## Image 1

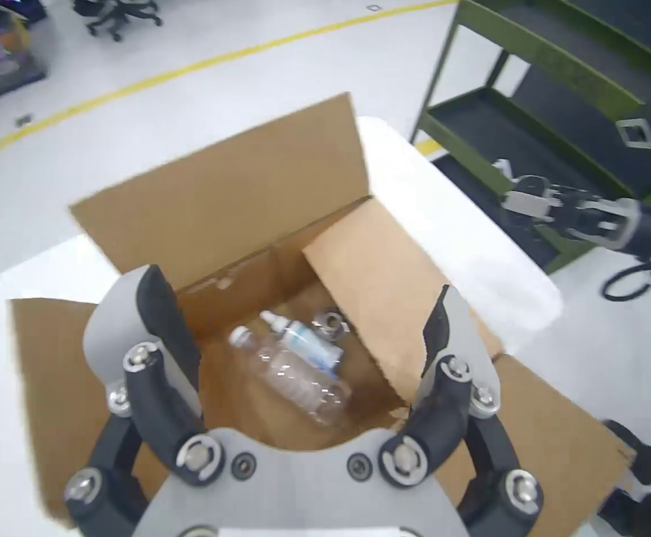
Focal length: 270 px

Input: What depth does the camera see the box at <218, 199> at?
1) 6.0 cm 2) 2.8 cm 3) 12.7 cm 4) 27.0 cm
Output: 4
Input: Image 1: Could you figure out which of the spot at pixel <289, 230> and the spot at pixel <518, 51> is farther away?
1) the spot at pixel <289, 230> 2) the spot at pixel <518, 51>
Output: 2
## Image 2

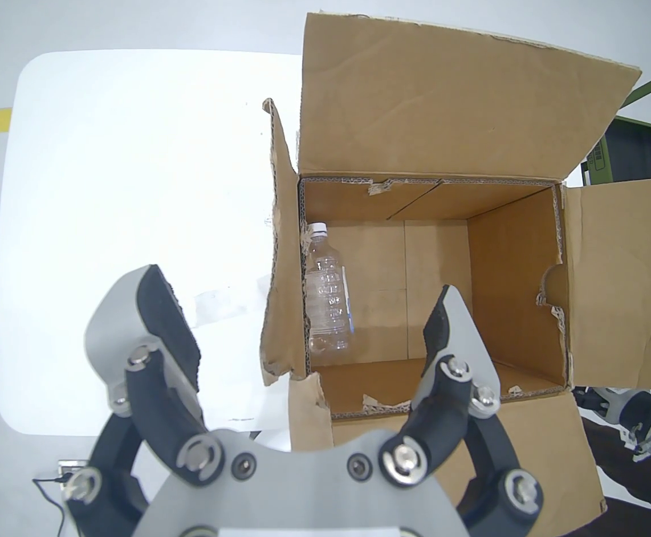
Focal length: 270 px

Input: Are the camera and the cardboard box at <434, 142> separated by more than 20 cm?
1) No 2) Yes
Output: 2
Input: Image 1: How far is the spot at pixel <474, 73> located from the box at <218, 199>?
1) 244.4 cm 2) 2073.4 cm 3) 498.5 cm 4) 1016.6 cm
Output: 1
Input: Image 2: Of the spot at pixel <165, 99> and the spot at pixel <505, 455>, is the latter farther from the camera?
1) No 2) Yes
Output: 1
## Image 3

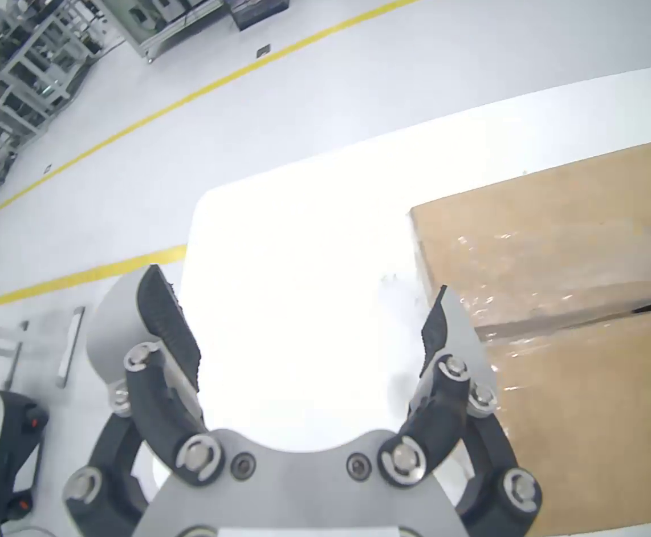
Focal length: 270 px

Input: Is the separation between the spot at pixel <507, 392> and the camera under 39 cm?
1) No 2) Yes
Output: 2
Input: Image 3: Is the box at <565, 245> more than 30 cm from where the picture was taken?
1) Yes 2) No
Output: 2
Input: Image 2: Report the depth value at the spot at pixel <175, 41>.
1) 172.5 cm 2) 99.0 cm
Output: 2
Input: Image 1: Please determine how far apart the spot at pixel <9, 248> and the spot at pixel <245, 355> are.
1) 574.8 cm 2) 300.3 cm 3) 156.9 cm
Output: 3
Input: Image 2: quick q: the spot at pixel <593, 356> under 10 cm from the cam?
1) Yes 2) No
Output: 2
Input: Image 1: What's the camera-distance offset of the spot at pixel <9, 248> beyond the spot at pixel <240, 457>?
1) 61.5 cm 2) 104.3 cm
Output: 2
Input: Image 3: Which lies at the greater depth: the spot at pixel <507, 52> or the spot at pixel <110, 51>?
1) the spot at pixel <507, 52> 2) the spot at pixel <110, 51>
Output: 2
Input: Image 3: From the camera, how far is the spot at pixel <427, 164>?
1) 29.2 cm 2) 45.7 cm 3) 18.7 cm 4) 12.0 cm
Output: 2
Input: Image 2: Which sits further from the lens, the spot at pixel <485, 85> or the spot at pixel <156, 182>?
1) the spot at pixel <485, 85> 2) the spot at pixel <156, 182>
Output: 2
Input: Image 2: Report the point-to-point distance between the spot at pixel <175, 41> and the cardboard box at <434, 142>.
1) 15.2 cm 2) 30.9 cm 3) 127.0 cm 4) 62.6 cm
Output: 3
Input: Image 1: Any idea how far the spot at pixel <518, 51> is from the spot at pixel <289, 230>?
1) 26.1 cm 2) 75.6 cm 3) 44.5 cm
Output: 2
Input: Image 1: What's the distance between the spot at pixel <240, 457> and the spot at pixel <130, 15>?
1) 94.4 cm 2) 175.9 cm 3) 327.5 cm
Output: 3
